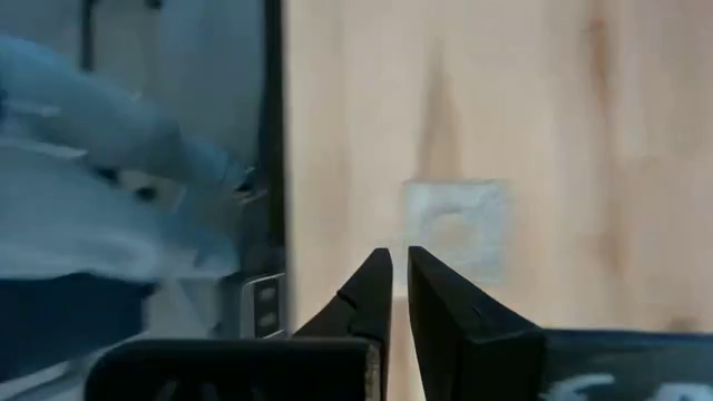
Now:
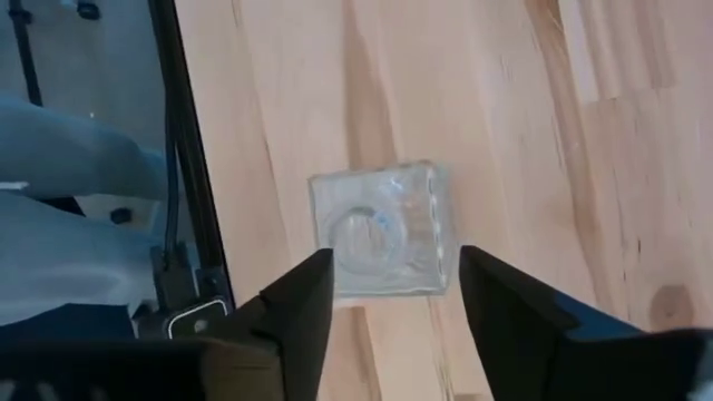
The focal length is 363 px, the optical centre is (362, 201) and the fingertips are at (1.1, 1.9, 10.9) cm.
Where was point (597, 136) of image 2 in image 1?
[634, 186]
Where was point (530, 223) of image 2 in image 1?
[569, 247]
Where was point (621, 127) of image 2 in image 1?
[654, 182]
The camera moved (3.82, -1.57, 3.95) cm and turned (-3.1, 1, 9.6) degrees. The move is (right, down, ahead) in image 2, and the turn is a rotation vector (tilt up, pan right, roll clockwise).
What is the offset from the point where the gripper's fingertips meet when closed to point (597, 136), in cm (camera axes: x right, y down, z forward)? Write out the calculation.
Match in image 1: (634, 186)
Lens distortion: small, but there's too little parallax to triangulate reliably
Depth ≈ 17.5 cm
Right of the camera = (x - centre x) × depth / focal length = (597 - 362) × 17.5 / 363 = 11.3 cm
Down from the camera = (y - centre y) × depth / focal length = (136 - 201) × 17.5 / 363 = -3.1 cm
Offset = (right, down, depth) - fingertips = (11.3, -3.1, 17.5) - (1.1, 1.9, 10.9) = (10.2, -5.0, 6.6) cm
Would closing now pinch that exact spot? no
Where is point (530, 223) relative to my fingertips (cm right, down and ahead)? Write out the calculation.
Match in image 1: (569, 247)
Lens distortion: small
With the camera's turn undone = (569, 247) rotated by (3.1, -1, -9.6) degrees = (563, 193)
Shift in x = 563 - 530 = 33 px
Pixels from centre = 563 - 362 = 201 px
Depth = (focal length × move right - pixels from centre × move ahead) / shift = (363 × 3.82 - 201 × 3.95) / 33 = (1386.66 - 793.95) / 33 = 592.71 / 33 = 18.0 cm
Right of the camera = (x - centre x) × depth / focal length = (530 - 362) × 18.0 / 363 = 8.3 cm
Down from the camera = (y - centre y) × depth / focal length = (223 - 201) × 18.0 / 363 = 1.1 cm
Offset = (right, down, depth) - fingertips = (8.3, 1.1, 18.0) - (1.1, 1.9, 10.9) = (7.2, -0.8, 7.1) cm
Would closing now pinch that exact spot? no
